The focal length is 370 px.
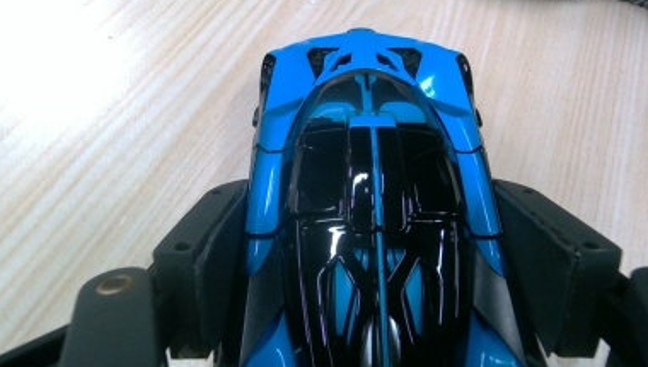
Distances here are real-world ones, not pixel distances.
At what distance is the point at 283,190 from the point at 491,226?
0.045 meters

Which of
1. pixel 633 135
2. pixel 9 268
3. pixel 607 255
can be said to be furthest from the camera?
pixel 633 135

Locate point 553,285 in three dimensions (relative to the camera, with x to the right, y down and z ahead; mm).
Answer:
(40, 18, 63)

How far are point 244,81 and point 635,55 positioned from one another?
0.549ft

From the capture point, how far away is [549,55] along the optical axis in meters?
0.155

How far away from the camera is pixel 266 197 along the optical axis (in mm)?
81

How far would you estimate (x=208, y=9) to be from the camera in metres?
0.164

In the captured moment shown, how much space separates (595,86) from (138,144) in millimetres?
181

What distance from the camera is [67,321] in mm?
108

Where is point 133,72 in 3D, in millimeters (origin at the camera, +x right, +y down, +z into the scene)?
(-76, -44, 148)

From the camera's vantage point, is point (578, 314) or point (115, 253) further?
point (115, 253)

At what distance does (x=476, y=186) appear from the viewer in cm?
8.0

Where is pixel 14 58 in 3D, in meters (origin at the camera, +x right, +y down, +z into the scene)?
(-0.125, -0.050, 0.150)

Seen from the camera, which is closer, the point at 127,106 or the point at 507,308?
the point at 507,308

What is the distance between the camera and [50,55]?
0.495 feet

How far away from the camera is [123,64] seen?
5.88 inches

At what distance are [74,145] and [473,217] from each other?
135 millimetres

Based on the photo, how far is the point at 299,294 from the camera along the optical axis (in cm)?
6.9

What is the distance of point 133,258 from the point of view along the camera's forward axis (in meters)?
0.116

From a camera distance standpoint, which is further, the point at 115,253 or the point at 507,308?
the point at 115,253

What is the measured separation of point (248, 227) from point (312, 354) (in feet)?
0.095

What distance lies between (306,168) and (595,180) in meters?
0.113

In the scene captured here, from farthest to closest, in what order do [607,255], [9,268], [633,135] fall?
[633,135] > [9,268] > [607,255]
